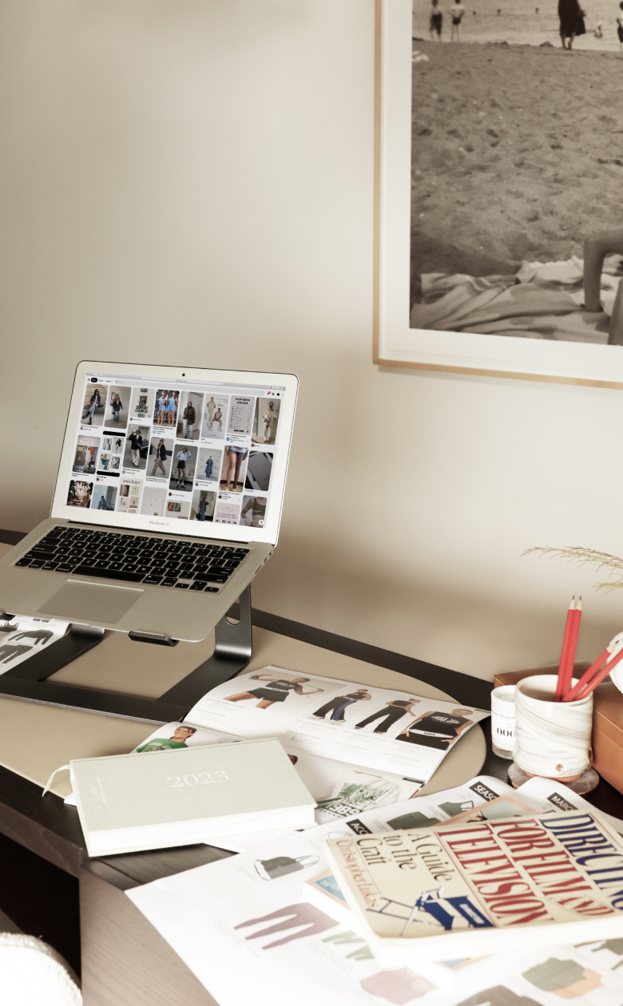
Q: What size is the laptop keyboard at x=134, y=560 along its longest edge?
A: 260 mm
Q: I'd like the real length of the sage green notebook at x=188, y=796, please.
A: 212 mm
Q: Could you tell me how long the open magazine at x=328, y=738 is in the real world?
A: 448 mm
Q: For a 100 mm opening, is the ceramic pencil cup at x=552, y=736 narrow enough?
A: yes
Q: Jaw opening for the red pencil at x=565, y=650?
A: 6 mm
